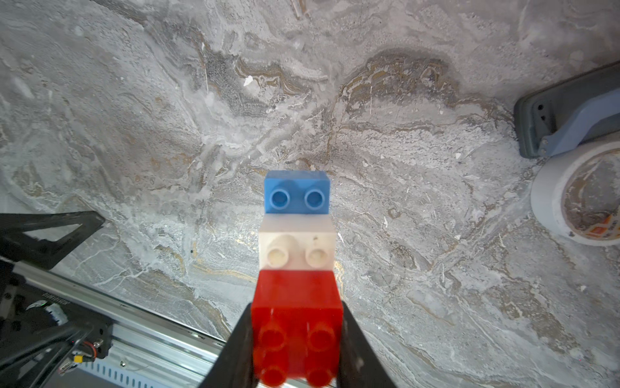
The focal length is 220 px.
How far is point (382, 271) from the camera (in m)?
0.27
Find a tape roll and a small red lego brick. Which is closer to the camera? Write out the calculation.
Tape roll: pixel (554, 178), depth: about 21.0 cm
Small red lego brick: pixel (295, 305), depth: about 7.4 cm
Comparison: 7.4 < 21.0
Answer: small red lego brick
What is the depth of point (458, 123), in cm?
22.8
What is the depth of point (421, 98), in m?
0.23
